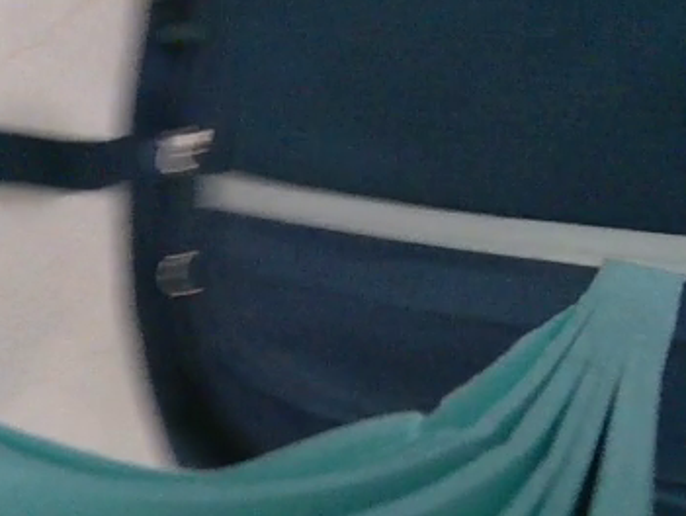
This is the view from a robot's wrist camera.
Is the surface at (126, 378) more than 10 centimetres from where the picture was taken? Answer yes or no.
Yes.
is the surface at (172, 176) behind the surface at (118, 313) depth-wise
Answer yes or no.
No.
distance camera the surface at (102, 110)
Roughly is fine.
34 centimetres.
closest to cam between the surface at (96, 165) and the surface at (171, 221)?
The surface at (171, 221).
